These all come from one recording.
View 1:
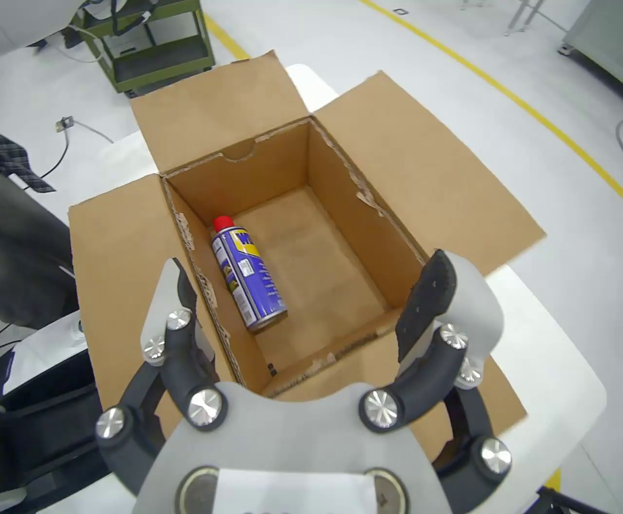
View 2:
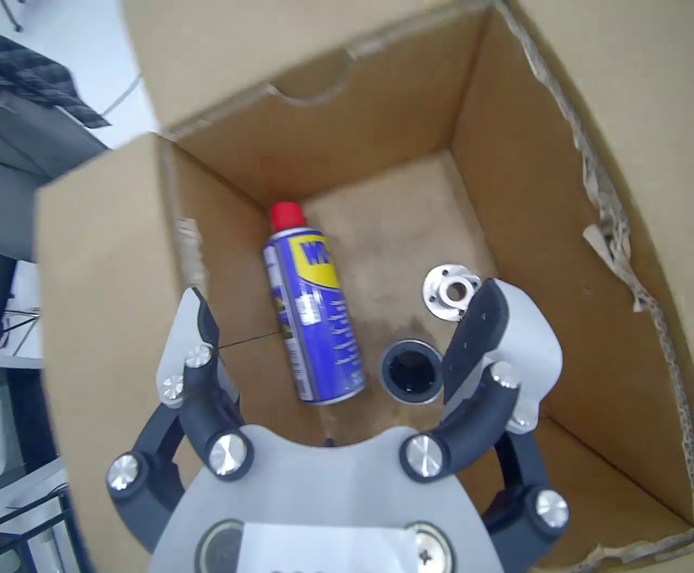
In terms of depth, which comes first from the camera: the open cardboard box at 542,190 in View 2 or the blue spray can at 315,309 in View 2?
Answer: the open cardboard box
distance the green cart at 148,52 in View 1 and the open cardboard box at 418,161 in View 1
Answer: 205.2 cm
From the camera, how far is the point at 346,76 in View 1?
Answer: 157.0 cm
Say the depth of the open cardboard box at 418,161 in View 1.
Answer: 27.8 cm
